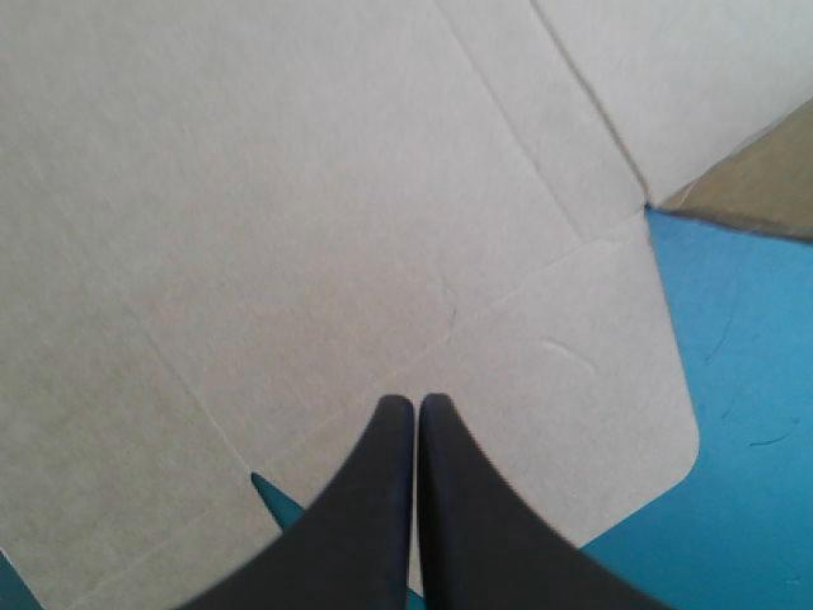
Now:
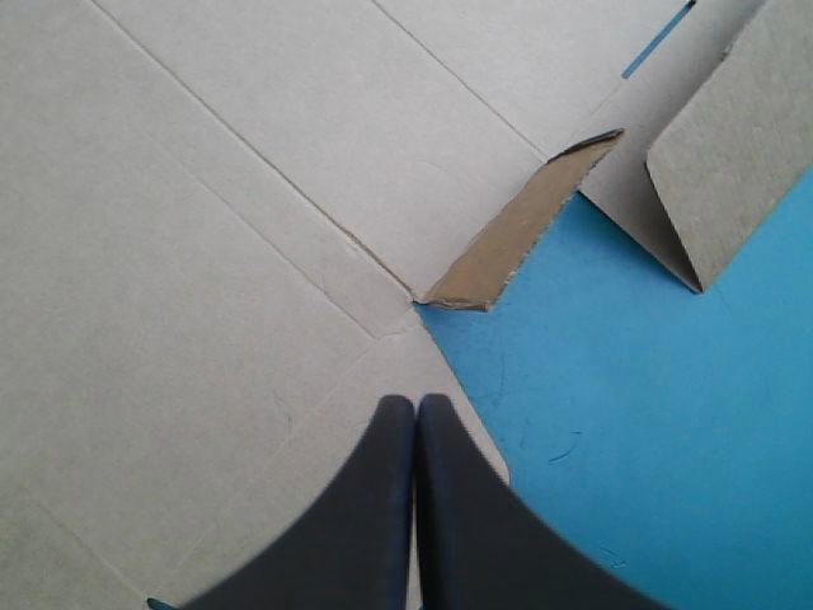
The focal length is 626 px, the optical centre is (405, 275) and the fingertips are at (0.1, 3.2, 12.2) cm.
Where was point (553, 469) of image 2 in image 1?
[751, 455]
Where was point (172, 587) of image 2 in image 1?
[280, 467]
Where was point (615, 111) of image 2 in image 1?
out of view
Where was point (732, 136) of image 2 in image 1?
out of view
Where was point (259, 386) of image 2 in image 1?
[427, 264]
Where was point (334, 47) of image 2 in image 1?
out of view
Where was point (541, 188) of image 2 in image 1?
out of view
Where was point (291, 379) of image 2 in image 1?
[467, 264]
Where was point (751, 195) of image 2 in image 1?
out of view
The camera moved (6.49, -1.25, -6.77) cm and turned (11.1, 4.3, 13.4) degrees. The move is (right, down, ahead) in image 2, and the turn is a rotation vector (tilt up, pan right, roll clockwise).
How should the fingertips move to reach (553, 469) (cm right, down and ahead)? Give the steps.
Same point in image 1: (751, 455)
Lens distortion: small
Without the rotation = (751, 455) rotated by (-11.1, -4.3, -13.4) degrees = (758, 499)
Shift in x = 758 − 553 = 205 px
Pixels from centre = 758 − 405 = 353 px
Depth = (focal length × move right − pixels from centre × move ahead) ÷ shift = (626 × 6.49 − 353 × (-6.77)) ÷ 205 = (4062.74 − (-2389.81)) ÷ 205 = 6452.55 ÷ 205 = 31.5 cm
Right of the camera = (x − centre x) × depth ÷ focal length = (553 − 405) × 31.5 ÷ 626 = 7.4 cm
Down from the camera = (y − centre y) × depth ÷ focal length = (469 − 275) × 31.5 ÷ 626 = 9.8 cm
Offset = (right, down, depth) − fingertips = (7.4, 9.8, 31.5) − (0.1, 3.2, 12.2) = (7.3, 6.6, 19.3) cm
Is that point where the fingertips would close? no
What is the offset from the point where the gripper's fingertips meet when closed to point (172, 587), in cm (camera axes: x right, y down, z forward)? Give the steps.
Same point in image 1: (280, 467)
Lens distortion: small
Without the rotation = (280, 467) rotated by (-11.1, -4.3, -13.4) degrees = (286, 647)
Shift in x = 286 − 172 = 114 px
Pixels from centre = 286 − 405 = -119 px
Depth = (focal length × move right − pixels from centre × move ahead) ÷ shift = (626 × 6.49 − (-119) × (-6.77)) ÷ 114 = (4062.74 − 805.63) ÷ 114 = 3257.11 ÷ 114 = 28.6 cm
Right of the camera ≈ -10.5 cm
Down from the camera ≈ 14.0 cm
Offset = (right, down, depth) − fingertips = (-10.5, 14.0, 28.6) − (0.1, 3.2, 12.2) = (-10.6, 10.8, 16.4) cm
Is that point where the fingertips would close? no
